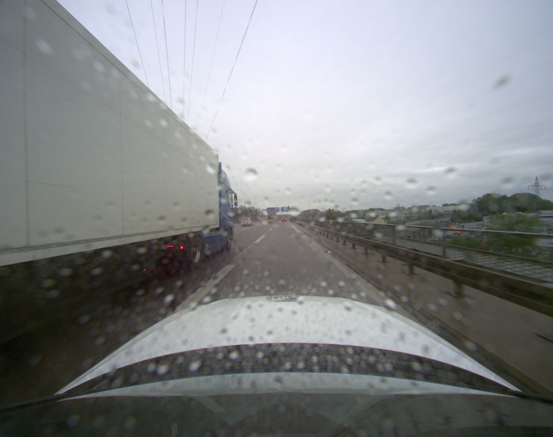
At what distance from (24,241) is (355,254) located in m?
7.81

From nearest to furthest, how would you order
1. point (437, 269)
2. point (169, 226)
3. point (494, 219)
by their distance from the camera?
point (437, 269)
point (169, 226)
point (494, 219)

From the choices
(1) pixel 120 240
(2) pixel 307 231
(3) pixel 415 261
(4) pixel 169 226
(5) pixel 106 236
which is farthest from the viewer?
(2) pixel 307 231

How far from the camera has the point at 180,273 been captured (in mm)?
5155

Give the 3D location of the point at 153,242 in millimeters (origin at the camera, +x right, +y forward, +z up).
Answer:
(-2275, 3726, -445)

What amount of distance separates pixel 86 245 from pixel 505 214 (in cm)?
3900

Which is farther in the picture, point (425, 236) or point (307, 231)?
point (307, 231)

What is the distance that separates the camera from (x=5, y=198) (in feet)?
6.28

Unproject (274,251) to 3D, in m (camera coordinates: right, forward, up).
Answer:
(-0.28, 9.50, -1.55)

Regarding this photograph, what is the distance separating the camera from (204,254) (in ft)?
22.2

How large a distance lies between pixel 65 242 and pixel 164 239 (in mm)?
2092

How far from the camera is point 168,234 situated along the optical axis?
4.52 meters

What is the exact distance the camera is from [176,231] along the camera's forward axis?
493 centimetres

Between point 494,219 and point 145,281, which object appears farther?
point 494,219

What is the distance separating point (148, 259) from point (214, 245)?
11.8 ft

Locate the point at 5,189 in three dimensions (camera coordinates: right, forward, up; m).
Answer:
(-2.51, 1.89, 0.25)

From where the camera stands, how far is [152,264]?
418 cm

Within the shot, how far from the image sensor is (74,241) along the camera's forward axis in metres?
2.50

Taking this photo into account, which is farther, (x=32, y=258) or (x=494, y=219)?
(x=494, y=219)

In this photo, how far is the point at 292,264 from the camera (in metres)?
6.80

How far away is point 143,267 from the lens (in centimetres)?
374

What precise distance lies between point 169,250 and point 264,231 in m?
18.9

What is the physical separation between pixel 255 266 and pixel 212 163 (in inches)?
167
